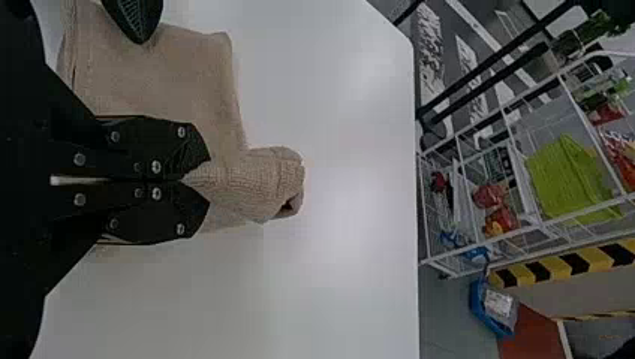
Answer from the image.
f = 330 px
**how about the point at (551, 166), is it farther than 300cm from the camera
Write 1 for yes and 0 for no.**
0

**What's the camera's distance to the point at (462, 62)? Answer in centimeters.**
Looks like 388.3cm.

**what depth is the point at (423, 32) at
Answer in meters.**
Somewhere near 3.532m.

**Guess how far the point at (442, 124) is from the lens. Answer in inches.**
It's roughly 105.0in from the lens.

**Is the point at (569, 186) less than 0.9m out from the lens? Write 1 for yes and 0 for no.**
0

